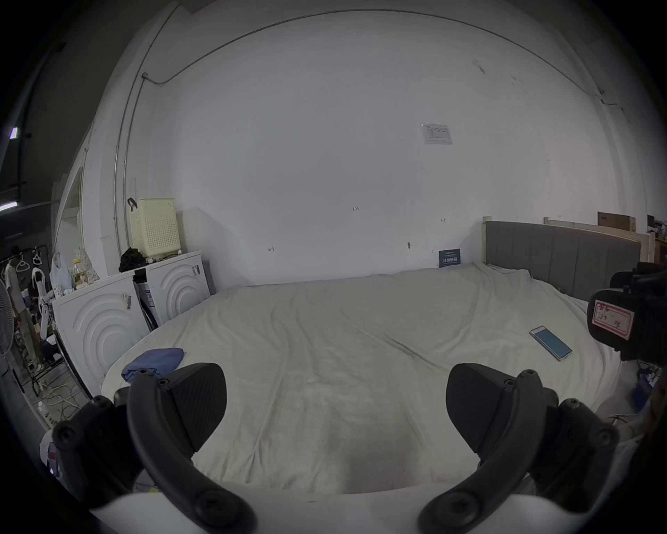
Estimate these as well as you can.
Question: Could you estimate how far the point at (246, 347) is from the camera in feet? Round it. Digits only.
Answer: 2

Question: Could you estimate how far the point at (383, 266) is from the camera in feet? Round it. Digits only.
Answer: 4

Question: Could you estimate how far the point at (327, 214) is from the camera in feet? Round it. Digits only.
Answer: 4

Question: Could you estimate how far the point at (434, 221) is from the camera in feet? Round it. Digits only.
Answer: 4

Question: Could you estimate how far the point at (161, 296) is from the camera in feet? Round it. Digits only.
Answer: 3

